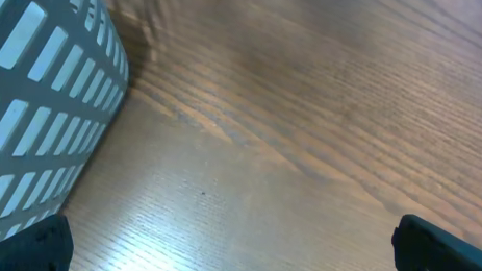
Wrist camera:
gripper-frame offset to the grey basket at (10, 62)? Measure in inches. 3.2 inches to the left, 1.4 inches up, 1.9 inches forward.
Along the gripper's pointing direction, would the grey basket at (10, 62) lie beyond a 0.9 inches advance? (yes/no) Yes.
